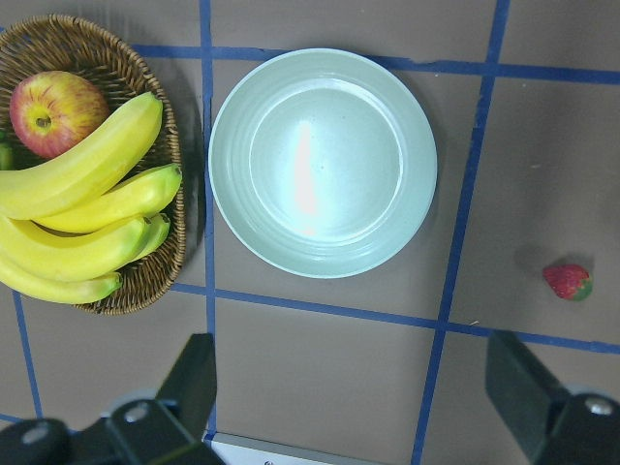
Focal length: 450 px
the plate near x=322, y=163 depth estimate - 15.8 inches
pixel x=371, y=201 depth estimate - 15.8 inches
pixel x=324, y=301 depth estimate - 17.9 inches
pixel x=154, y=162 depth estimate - 16.5 inches
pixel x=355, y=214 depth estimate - 16.1 inches
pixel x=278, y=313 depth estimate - 18.4 inches
